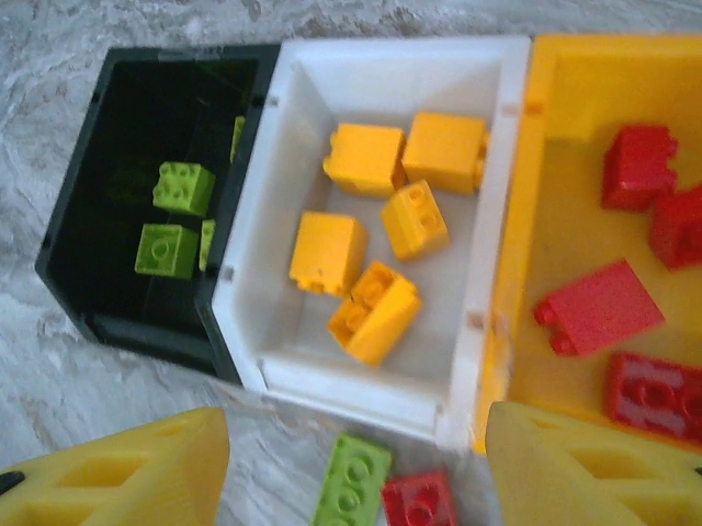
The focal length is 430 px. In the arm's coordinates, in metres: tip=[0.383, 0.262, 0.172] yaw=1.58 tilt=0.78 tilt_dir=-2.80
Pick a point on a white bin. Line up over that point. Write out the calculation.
White bin: at (378, 384)
Going straight down, the gripper lands at: (431, 404)
Gap right in the image ≈ -0.024 m
Gap up in the image ≈ 0.009 m
Image right, in the arm's axes = (cos(yaw), sin(yaw)) = (cos(1.58), sin(1.58)) = (-0.009, 1.000)
Image up, in the arm's axes = (-sin(yaw), cos(yaw)) = (-1.000, -0.009)
Move = gap right · image right + gap up · image up = -0.024 · (-0.009, 1.000) + 0.009 · (-1.000, -0.009) = (-0.009, -0.024) m
New position = tip + move = (0.383, 0.262) + (-0.009, -0.024) = (0.374, 0.238) m
Length of the move = √((-0.009)² + (-0.024)²) = 0.026 m
Lined up to begin with (within 0.02 m)? 0.026 ≥ 0.02, so no
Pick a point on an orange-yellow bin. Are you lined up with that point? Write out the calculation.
Orange-yellow bin: at (548, 230)
Going straight down, the gripper lands at: (431, 404)
Gap right in the image ≈ 0.065 m
Gap up in the image ≈ 0.088 m
Image right, in the arm's axes = (cos(yaw), sin(yaw)) = (cos(1.58), sin(1.58)) = (-0.009, 1.000)
Image up, in the arm's axes = (-sin(yaw), cos(yaw)) = (-1.000, -0.009)
Move = gap right · image right + gap up · image up = 0.065 · (-0.009, 1.000) + 0.088 · (-1.000, -0.009) = (-0.089, 0.064) m
New position = tip + move = (0.383, 0.262) + (-0.089, 0.064) = (0.294, 0.326) m
Length of the move = √((-0.089)² + 0.064²) = 0.110 m
Lined up (within 0.02 m)? 0.110 ≥ 0.02, so no
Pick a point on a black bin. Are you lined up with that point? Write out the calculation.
Black bin: at (82, 219)
Going straight down, the gripper lands at: (431, 404)
Gap right in the image ≈ -0.192 m
Gap up in the image ≈ 0.106 m
Image right, in the arm's axes = (cos(yaw), sin(yaw)) = (cos(1.58), sin(1.58)) = (-0.009, 1.000)
Image up, in the arm's axes = (-sin(yaw), cos(yaw)) = (-1.000, -0.009)
Move = gap right · image right + gap up · image up = -0.192 · (-0.009, 1.000) + 0.106 · (-1.000, -0.009) = (-0.104, -0.193) m
New position = tip + move = (0.383, 0.262) + (-0.104, -0.193) = (0.279, 0.069) m
Length of the move = √((-0.104)² + (-0.193)²) = 0.219 m
Lined up (within 0.02 m)? 0.219 ≥ 0.02, so no
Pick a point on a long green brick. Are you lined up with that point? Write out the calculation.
Long green brick: at (352, 480)
Going straight down, the gripper lands at: (431, 404)
Gap right in the image ≈ -0.049 m
Gap up in the image ≈ -0.040 m
Image right, in the arm's axes = (cos(yaw), sin(yaw)) = (cos(1.58), sin(1.58)) = (-0.009, 1.000)
Image up, in the arm's axes = (-sin(yaw), cos(yaw)) = (-1.000, -0.009)
Move = gap right · image right + gap up · image up = -0.049 · (-0.009, 1.000) + (-0.040) · (-1.000, -0.009) = (0.040, -0.049) m
New position = tip + move = (0.383, 0.262) + (0.040, -0.049) = (0.423, 0.213) m
Length of the move = √(0.040² + (-0.049)²) = 0.063 m
Lined up (within 0.02 m)? 0.063 ≥ 0.02, so no
